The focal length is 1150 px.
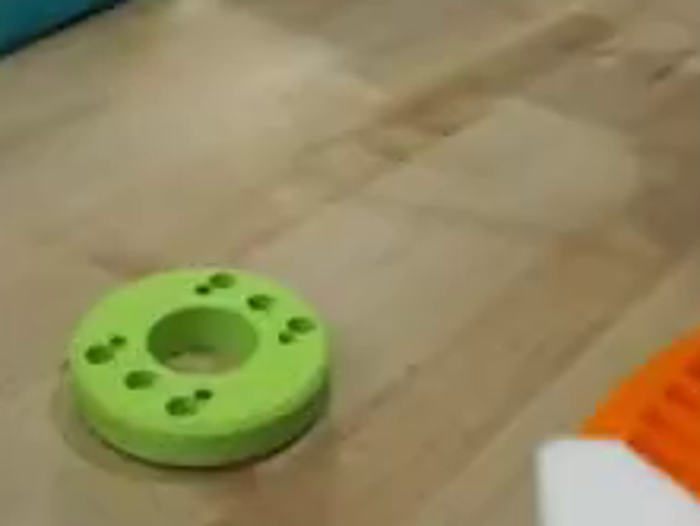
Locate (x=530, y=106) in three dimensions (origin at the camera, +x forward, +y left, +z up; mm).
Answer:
(612, -97, 83)

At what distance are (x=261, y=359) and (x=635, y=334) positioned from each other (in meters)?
0.157

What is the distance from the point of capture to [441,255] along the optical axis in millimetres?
494

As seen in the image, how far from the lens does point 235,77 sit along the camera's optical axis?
612mm

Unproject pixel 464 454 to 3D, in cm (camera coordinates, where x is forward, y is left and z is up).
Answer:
(39.8, -4.0, -6.7)

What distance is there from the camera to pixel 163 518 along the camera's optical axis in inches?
14.47

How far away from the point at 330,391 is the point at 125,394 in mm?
75

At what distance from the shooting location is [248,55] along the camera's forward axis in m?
0.634

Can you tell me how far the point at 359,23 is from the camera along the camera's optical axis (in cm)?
67.9

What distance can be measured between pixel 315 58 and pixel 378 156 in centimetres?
10.4

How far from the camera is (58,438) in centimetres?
39.4

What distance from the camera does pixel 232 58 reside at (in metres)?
0.629

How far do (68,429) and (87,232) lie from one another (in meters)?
0.116

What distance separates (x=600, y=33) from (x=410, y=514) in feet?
1.353

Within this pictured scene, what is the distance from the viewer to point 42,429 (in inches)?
15.67

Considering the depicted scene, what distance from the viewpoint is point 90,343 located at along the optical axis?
40.3cm

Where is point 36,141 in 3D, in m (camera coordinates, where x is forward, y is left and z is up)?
(0.549, 0.141, 0.055)
